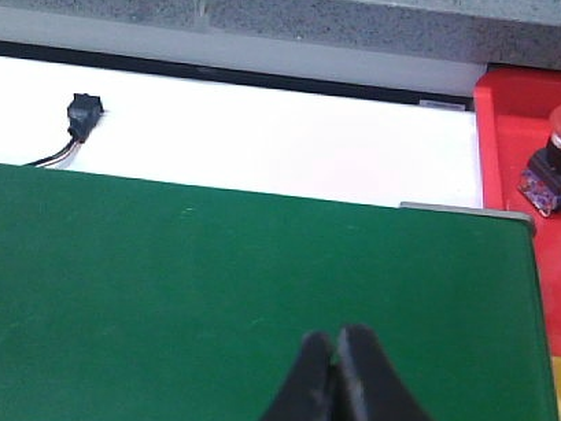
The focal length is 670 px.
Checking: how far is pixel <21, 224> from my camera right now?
~37.4 centimetres

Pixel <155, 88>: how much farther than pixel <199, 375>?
~23.7 centimetres

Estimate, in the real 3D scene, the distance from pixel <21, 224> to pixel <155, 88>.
~21.2 centimetres

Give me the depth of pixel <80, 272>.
~35.4 centimetres

